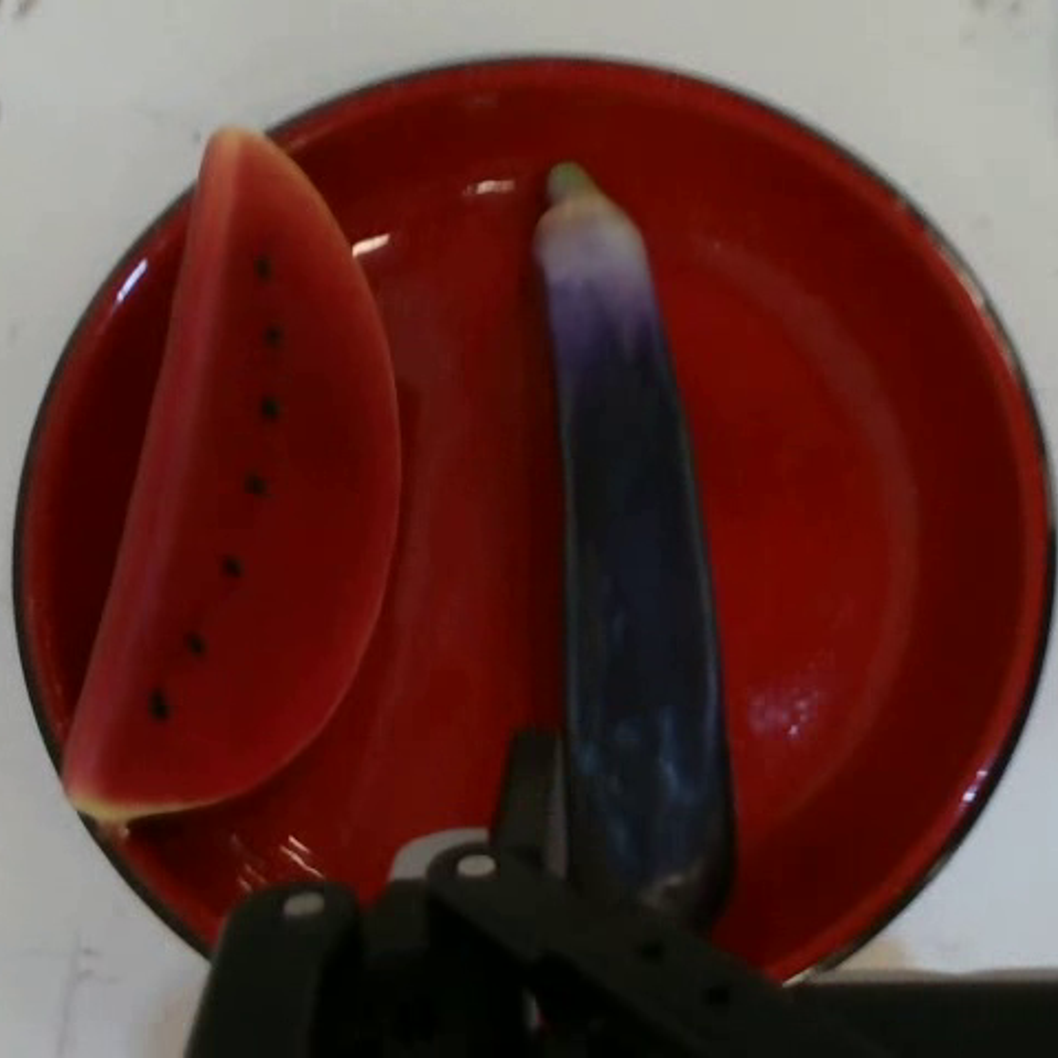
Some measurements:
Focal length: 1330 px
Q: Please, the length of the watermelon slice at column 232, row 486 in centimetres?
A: around 14.0 centimetres
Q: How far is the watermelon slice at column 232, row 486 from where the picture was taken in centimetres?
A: around 28.6 centimetres
